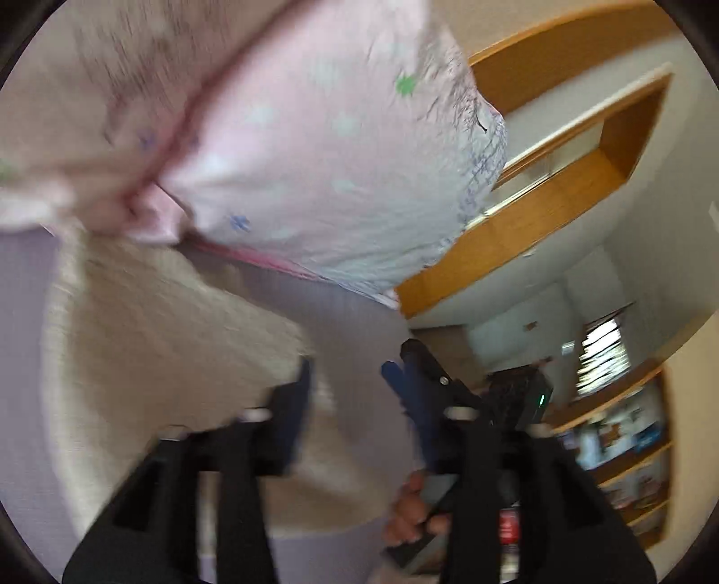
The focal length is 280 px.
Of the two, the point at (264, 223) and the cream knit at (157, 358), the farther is the point at (264, 223).
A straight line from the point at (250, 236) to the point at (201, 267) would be 5.8 cm long.
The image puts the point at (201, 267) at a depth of 22.1 cm.
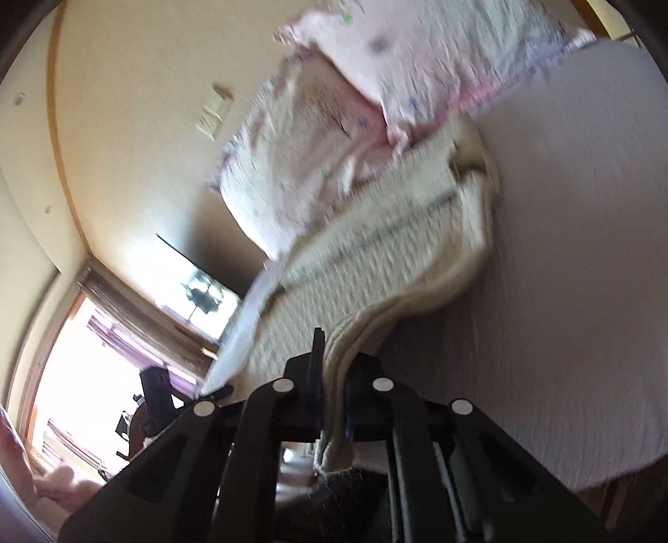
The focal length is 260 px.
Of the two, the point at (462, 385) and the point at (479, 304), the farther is the point at (479, 304).
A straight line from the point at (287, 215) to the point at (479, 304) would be 54.7 cm long.
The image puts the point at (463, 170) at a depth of 21.5 cm.
